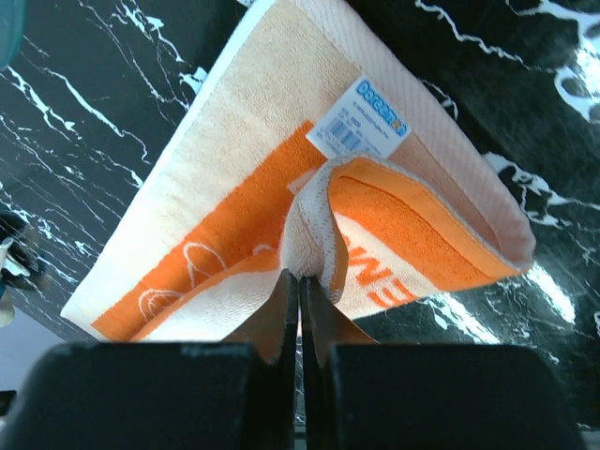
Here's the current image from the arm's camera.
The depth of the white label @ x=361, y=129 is 6.7in.
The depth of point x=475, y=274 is 7.2in.
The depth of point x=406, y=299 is 9.0in.
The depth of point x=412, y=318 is 10.4in.
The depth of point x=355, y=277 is 9.2in.
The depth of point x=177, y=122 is 9.0in.
